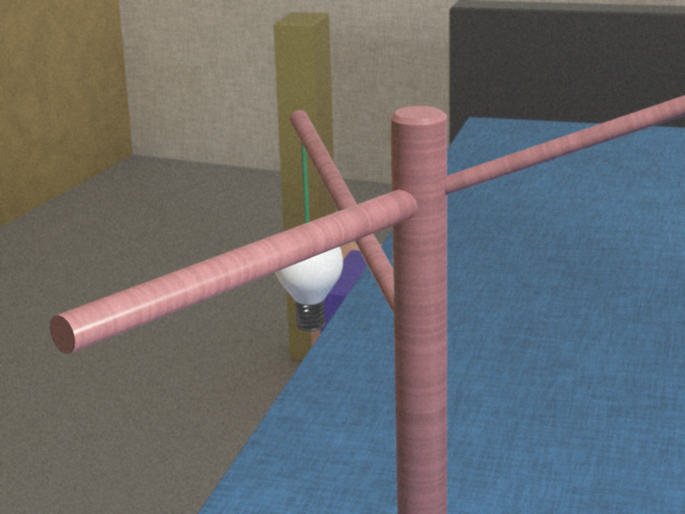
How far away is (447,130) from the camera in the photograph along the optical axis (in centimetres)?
388.7

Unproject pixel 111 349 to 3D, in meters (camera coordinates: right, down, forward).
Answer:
(-0.513, 0.205, 3.035)

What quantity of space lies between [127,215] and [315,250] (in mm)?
3362

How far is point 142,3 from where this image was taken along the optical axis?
13.599ft

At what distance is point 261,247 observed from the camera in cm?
50.8

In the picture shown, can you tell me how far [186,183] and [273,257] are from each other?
3601 mm

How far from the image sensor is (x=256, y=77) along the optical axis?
13.376 feet

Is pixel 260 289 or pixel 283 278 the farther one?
pixel 260 289

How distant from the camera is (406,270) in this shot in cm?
58.4

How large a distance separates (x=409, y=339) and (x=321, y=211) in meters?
2.220

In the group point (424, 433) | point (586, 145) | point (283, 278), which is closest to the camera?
point (586, 145)

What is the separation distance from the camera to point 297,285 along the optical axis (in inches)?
29.64

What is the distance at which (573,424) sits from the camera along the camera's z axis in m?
1.081

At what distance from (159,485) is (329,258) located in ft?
5.992

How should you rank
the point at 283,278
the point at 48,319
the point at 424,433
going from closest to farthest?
1. the point at 424,433
2. the point at 283,278
3. the point at 48,319

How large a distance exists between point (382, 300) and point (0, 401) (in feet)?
5.571

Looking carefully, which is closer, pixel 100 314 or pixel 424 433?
pixel 100 314

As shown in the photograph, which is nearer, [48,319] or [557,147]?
[557,147]

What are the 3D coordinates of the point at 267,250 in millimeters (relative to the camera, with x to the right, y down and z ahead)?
(-28, -3, 508)

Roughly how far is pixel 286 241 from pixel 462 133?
132.0 cm

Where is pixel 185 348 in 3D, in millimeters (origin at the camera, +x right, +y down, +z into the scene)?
(-349, 202, 3031)

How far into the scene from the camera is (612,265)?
1.381 m

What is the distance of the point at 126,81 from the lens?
14.011ft
